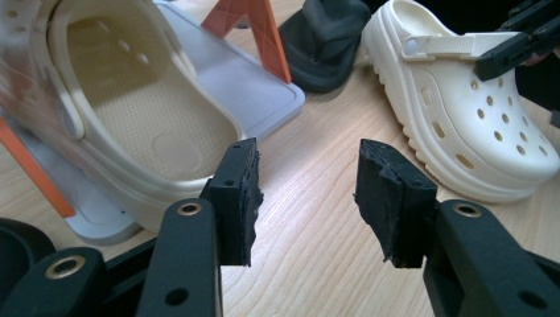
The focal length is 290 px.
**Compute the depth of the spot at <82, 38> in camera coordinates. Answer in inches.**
The camera is separated from the spot at <82, 38> by 10.2 inches.

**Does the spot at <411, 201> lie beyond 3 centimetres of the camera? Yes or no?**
Yes

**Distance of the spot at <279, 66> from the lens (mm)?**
The z-distance from the camera to the spot at <279, 66> is 313 millimetres.

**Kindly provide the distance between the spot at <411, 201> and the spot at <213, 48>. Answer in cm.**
The spot at <213, 48> lies at a distance from the spot at <411, 201> of about 32.1 centimetres.

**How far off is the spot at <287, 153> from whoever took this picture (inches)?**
Relative to the camera, the spot at <287, 153> sits at a depth of 10.7 inches.

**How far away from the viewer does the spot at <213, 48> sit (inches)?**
From the viewpoint of this photo, the spot at <213, 48> is 13.3 inches away.

